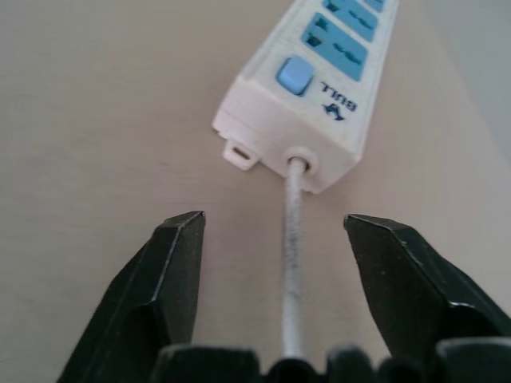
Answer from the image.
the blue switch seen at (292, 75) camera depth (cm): 12.0
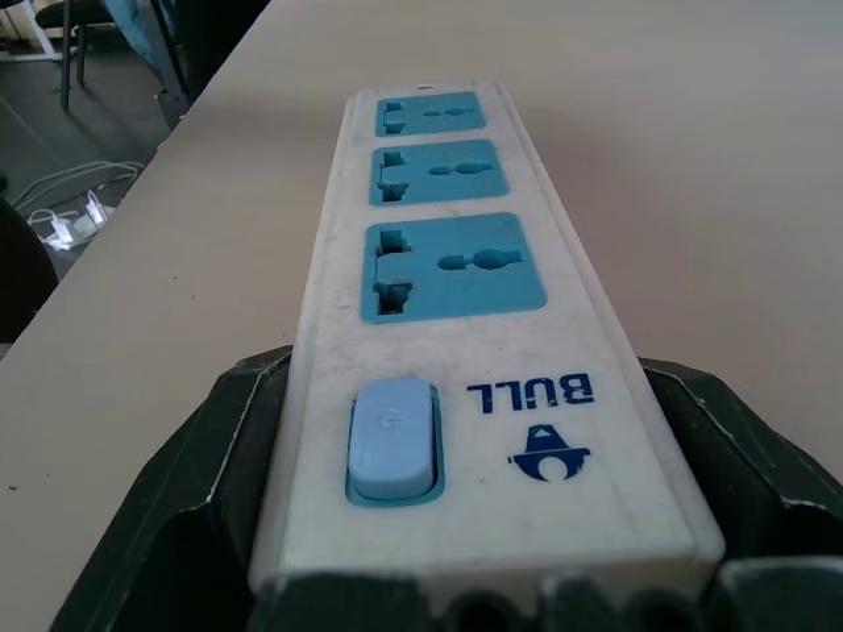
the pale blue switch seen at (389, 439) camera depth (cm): 6.6
